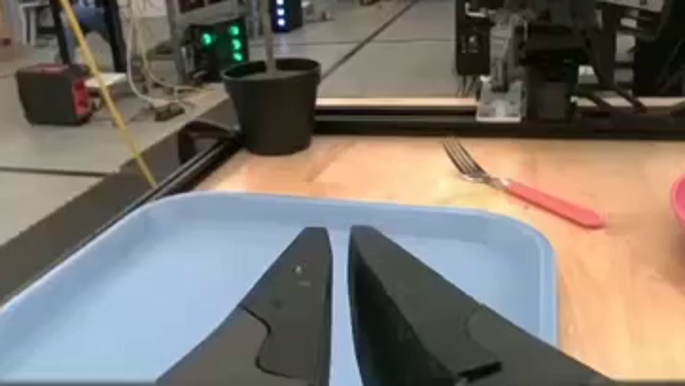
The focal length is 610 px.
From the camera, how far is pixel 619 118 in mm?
724

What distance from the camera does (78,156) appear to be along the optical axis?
351.4cm

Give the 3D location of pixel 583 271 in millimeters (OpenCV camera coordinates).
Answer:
(172, 56, 464)

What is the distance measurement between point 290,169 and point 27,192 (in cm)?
283.1

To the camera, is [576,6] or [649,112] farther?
[649,112]

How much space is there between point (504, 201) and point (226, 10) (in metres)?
4.763

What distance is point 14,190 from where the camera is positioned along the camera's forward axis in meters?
3.085

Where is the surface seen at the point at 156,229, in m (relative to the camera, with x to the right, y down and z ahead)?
(-0.171, 0.034, 0.550)

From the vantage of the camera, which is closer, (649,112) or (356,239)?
(356,239)

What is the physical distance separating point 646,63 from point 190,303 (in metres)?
0.835

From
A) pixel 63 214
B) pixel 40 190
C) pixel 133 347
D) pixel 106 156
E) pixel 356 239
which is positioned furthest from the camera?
pixel 106 156

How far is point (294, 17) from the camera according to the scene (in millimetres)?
5676

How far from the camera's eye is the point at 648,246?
1.619 feet

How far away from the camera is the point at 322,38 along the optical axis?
5.222 metres

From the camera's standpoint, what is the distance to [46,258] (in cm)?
234.4

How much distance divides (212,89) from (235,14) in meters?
0.743

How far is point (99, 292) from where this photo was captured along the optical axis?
18.39 inches

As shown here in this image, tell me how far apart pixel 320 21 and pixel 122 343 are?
577.0 centimetres

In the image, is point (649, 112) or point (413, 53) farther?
point (413, 53)

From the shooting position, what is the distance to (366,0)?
6160 millimetres

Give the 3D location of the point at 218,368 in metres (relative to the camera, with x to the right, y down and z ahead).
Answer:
(-0.012, 0.017, 0.061)

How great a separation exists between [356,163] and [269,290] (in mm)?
623

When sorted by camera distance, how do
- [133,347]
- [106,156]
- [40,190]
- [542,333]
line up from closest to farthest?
[542,333] < [133,347] < [40,190] < [106,156]
